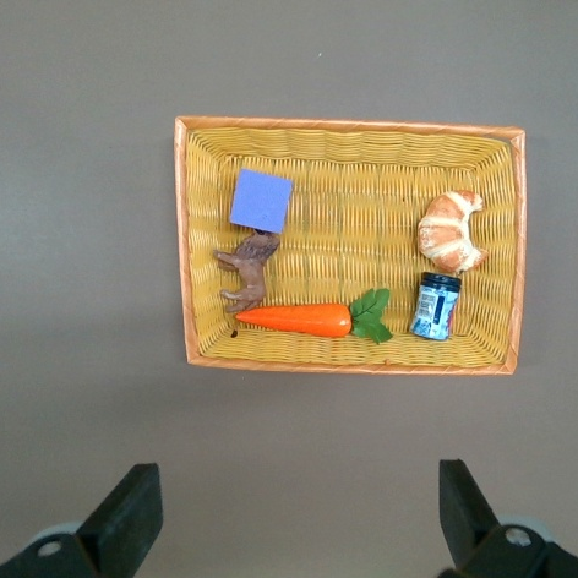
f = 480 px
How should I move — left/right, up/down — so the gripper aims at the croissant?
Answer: right 5.7 in; up 3.6 in
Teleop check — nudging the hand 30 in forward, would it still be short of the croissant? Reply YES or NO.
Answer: NO
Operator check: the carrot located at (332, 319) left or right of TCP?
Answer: right
